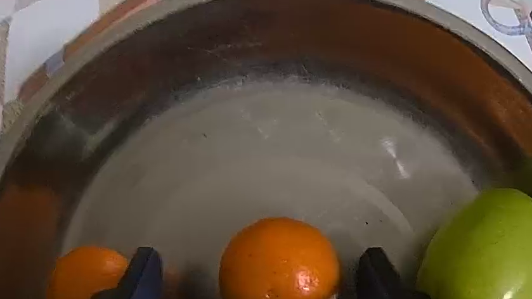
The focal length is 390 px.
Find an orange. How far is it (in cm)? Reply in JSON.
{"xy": [278, 267], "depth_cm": 10.3}
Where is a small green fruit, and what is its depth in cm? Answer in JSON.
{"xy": [486, 264], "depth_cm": 8.9}
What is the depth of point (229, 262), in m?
0.110
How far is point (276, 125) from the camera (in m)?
0.148
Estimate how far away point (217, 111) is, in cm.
15.3
